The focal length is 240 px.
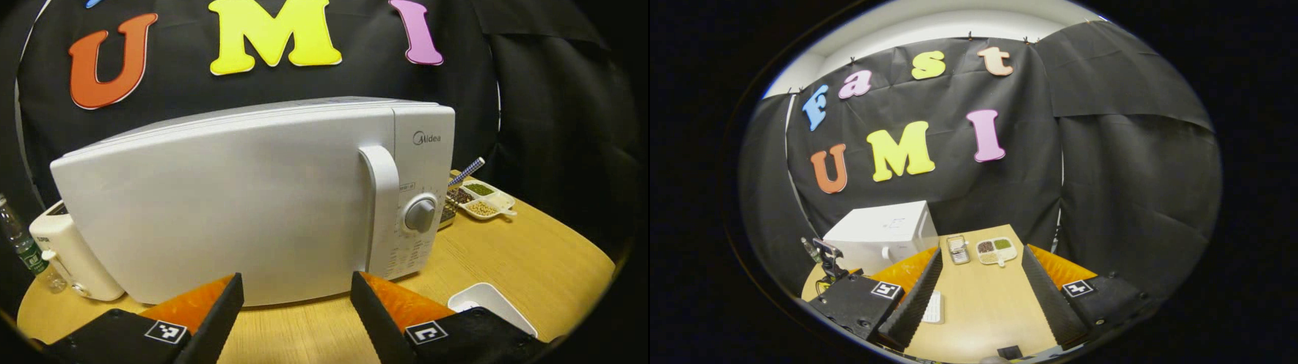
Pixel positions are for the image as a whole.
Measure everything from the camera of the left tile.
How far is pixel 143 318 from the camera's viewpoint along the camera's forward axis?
5.8 centimetres

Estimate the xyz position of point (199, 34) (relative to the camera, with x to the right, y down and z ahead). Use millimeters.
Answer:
(-302, -425, 416)

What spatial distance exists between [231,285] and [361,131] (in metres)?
0.151

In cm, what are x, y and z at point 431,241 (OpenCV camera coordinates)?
(13.1, 8.1, 25.5)

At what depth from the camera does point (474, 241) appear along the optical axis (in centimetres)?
33.9

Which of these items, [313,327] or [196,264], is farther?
[313,327]

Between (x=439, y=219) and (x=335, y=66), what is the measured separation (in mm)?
521

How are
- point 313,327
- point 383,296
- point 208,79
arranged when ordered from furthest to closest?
point 208,79 > point 313,327 > point 383,296

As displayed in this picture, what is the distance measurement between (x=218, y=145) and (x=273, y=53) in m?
0.490

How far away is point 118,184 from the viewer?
13.7cm

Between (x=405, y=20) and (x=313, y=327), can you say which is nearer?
(x=313, y=327)

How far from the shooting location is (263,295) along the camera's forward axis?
228mm

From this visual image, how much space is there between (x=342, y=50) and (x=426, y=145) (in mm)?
519

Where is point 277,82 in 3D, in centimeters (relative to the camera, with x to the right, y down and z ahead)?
(-11.2, -28.6, 52.9)

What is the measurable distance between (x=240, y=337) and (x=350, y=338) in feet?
0.399

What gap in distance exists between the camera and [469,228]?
0.378 meters

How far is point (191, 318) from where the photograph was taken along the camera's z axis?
7.6cm

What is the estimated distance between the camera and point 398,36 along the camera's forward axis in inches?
22.00

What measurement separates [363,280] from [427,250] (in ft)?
0.563

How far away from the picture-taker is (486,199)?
0.442m

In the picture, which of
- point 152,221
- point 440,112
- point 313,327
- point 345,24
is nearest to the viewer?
point 152,221

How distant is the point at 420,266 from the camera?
0.276 m

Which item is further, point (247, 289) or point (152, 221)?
point (247, 289)
